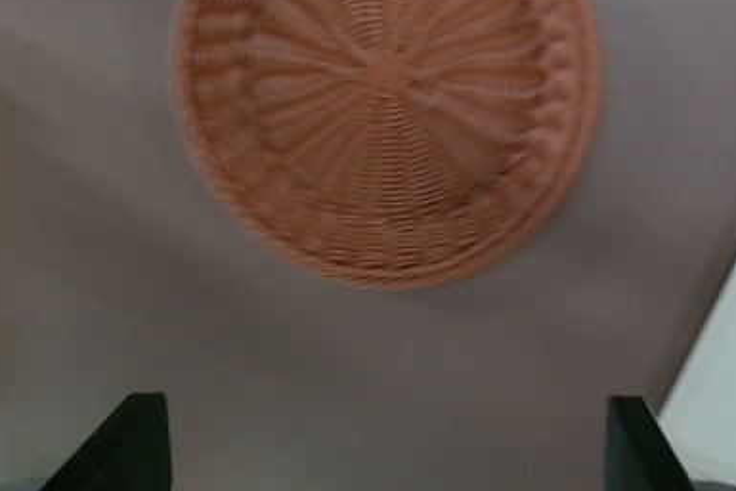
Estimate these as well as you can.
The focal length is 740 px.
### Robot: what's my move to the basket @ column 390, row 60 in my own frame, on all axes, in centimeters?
left: 2.7 centimeters, up: 6.6 centimeters, forward: 38.1 centimeters

